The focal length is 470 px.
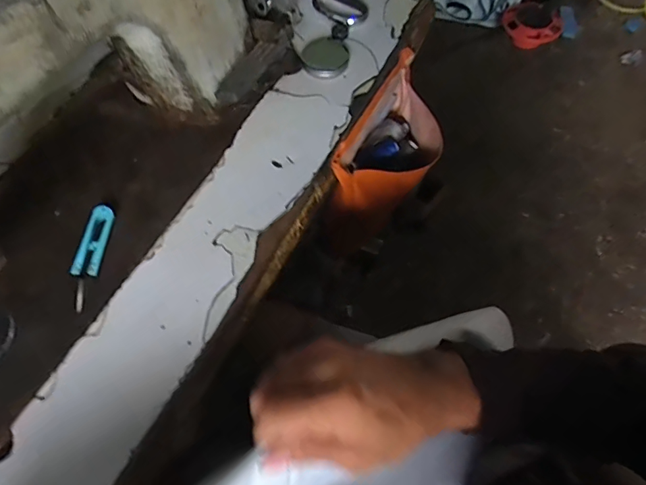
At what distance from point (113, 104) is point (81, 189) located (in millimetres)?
114

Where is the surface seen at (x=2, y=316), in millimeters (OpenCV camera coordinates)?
(-280, 65, 408)

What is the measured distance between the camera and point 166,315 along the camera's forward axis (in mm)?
401

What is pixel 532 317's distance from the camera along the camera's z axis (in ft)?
3.865

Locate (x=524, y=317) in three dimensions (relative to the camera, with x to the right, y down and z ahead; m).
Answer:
(0.508, 0.190, 1.178)

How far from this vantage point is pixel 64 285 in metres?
0.421

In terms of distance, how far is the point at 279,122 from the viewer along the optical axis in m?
0.504

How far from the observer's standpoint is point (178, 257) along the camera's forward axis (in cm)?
42.7

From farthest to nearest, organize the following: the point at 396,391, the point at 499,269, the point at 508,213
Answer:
the point at 508,213, the point at 499,269, the point at 396,391

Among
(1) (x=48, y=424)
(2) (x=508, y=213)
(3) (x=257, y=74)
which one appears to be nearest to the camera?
(1) (x=48, y=424)

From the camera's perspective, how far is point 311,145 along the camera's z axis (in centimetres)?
48.6

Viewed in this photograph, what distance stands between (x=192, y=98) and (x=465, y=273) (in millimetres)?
892

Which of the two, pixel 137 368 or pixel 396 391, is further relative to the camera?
pixel 137 368

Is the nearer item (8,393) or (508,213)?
(8,393)

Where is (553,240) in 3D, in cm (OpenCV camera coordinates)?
(58.5, -0.4, 118.4)

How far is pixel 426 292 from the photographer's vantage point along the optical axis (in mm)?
1241

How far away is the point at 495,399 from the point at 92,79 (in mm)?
546

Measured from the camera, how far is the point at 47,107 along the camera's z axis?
0.530 metres

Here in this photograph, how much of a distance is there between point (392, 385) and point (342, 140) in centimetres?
27.6

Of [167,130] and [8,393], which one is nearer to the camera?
[8,393]

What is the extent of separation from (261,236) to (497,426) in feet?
0.882

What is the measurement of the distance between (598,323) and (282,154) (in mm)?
1073

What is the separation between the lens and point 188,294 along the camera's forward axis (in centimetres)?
41.0
